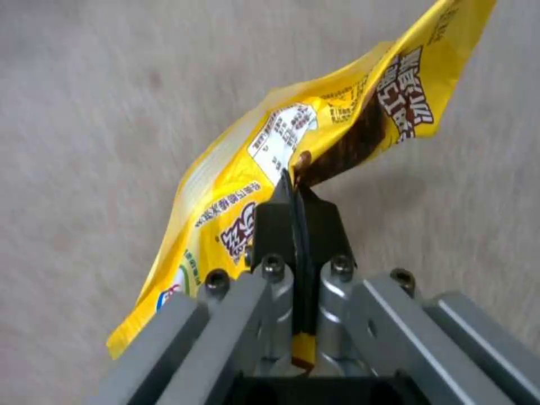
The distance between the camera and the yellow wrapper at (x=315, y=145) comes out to thirteen centimetres.
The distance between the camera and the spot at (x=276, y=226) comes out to eleven centimetres.
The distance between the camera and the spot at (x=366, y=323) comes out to eight centimetres.
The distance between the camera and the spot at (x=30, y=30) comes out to thirty-one centimetres.
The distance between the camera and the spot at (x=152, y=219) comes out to twenty-one centimetres.
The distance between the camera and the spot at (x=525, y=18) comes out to twenty-two centimetres.
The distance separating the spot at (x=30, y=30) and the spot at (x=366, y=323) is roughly forty-two centimetres.
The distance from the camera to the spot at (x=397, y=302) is seven centimetres.
